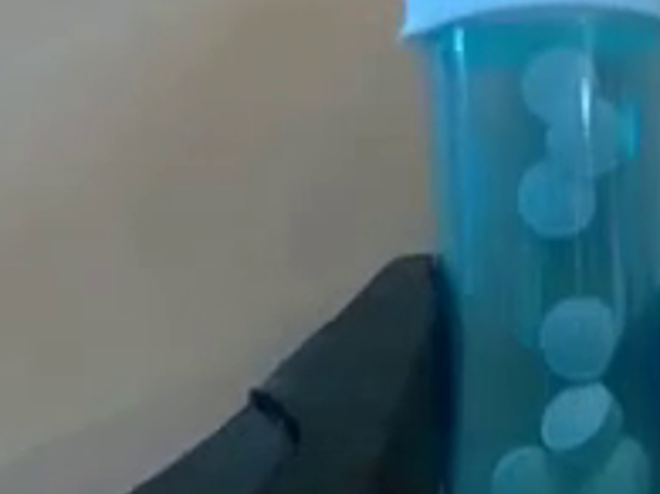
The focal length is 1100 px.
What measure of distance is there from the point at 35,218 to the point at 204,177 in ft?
0.07

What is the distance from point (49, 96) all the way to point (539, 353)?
7.1 cm

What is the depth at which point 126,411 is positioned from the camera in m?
0.13

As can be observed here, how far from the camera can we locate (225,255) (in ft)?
0.40

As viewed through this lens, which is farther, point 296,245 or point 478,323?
point 296,245

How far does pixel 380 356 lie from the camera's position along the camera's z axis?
83 millimetres

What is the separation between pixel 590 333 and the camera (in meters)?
0.09

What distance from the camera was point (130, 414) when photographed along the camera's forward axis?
0.12 metres

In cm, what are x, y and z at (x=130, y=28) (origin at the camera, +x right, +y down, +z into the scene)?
(-2.3, -2.5, 12.8)

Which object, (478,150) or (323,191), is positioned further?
(323,191)

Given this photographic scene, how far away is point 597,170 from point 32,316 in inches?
2.82

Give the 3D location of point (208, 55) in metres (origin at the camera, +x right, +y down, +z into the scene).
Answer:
(-0.013, -0.021, 0.124)

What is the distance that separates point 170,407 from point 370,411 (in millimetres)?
53

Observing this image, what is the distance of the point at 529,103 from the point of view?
0.292 feet

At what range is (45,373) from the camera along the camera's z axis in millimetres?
130

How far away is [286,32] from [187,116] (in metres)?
0.01

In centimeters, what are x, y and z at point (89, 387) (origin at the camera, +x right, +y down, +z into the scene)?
(-2.6, 1.5, 12.8)

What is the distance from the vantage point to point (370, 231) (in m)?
0.11

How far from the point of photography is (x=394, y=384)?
0.08 metres

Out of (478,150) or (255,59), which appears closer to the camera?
(478,150)

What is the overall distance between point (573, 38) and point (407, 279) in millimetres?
28
